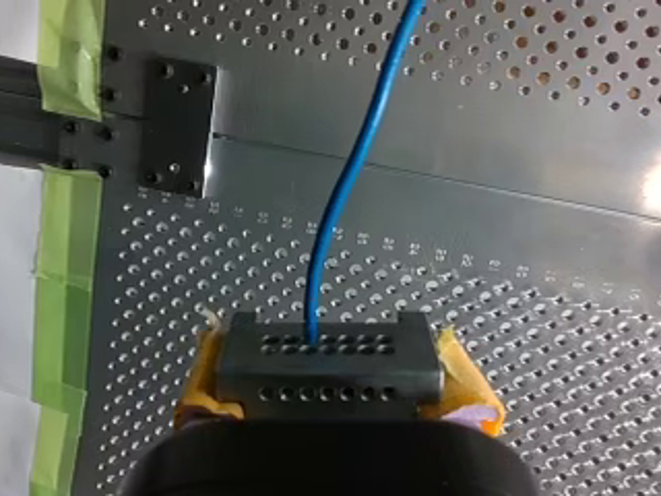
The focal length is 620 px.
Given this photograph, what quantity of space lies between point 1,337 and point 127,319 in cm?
12.3

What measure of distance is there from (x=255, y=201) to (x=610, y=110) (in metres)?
0.26

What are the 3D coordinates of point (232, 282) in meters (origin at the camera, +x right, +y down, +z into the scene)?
(-0.079, 0.028, 0.500)

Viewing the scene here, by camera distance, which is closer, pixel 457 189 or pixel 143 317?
pixel 457 189

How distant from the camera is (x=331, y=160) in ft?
1.53

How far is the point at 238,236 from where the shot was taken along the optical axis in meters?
0.49

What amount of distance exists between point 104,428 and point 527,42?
0.47 metres

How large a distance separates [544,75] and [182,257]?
303 millimetres

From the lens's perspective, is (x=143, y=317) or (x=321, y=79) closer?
(x=321, y=79)

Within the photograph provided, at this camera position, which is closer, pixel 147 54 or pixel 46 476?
pixel 147 54

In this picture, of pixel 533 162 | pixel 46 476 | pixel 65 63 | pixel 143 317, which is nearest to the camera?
pixel 533 162

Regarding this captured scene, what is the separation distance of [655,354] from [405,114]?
0.25 m

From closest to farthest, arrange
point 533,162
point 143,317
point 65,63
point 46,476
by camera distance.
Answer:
point 533,162 → point 65,63 → point 143,317 → point 46,476

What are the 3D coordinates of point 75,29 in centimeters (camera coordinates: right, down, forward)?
(-19.2, -16.4, 47.2)

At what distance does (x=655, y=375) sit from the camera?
466mm

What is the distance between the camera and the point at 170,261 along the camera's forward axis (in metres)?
0.51

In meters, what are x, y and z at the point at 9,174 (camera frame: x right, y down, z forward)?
(-0.264, -0.060, 0.510)

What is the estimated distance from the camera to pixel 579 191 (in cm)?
44.6

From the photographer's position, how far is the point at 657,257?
17.59 inches

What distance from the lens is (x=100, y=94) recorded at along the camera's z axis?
1.585ft

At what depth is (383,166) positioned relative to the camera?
464 millimetres

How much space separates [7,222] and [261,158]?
228 mm

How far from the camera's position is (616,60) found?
1.407 feet
